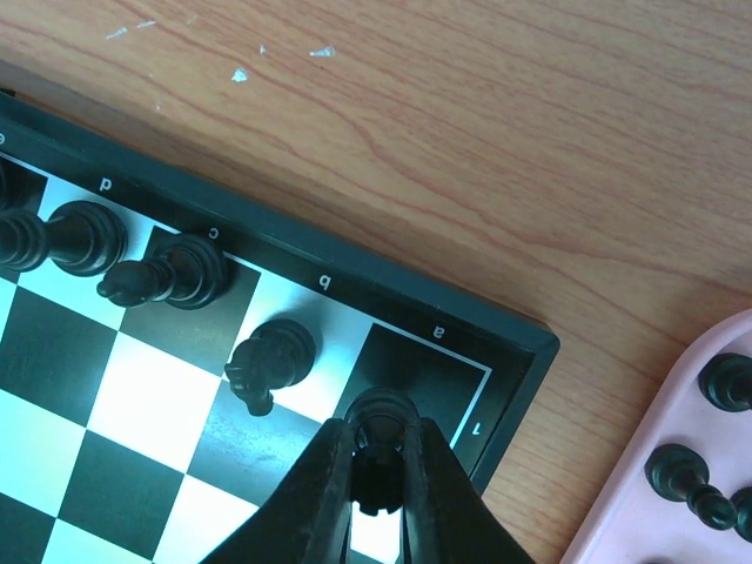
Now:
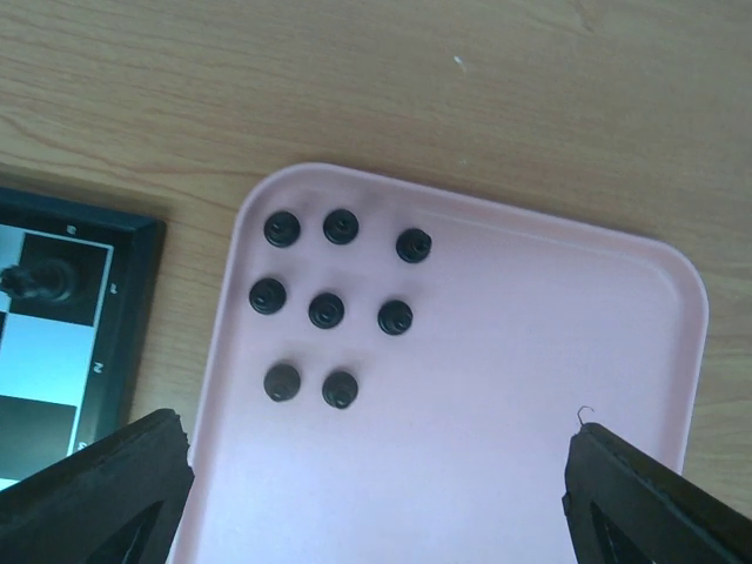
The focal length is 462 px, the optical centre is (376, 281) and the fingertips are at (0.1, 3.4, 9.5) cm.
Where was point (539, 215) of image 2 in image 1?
out of view
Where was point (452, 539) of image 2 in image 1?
out of view
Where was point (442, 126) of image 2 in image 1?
out of view
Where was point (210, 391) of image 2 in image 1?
out of view
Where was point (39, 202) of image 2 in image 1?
[400, 280]
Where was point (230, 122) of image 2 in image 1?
[689, 189]
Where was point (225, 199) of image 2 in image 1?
[641, 307]
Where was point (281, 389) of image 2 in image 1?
out of view
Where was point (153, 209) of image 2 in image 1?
[532, 301]
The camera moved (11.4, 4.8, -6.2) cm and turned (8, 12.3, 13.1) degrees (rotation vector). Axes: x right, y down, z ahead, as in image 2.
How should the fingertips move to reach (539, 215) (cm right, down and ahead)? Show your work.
Same point in image 1: out of view, so can't triangulate
Depth by eye ≈ 20.5 cm
Right of the camera = (x - centre x) · depth / focal length = (539 - 376) · 20.5 / 462 = 7.2 cm
Down from the camera = (y - centre y) · depth / focal length = (215 - 281) · 20.5 / 462 = -2.9 cm
From the fingertips = (right, down, depth) - fingertips = (7.2, -2.9, 20.5) - (0.1, 3.4, 9.5) = (7.1, -6.3, 11.0) cm
Between the fingers? no
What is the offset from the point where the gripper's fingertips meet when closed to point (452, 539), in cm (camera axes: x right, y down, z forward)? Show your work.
Same point in image 1: out of view, so can't triangulate
Depth by eye ≈ 21.1 cm
Right of the camera ≈ 3.5 cm
Down from the camera ≈ 12.0 cm
From the fingertips = (right, down, depth) - fingertips = (3.5, 12.0, 21.1) - (0.1, 3.4, 9.5) = (3.4, 8.6, 11.6) cm
Between the fingers? no
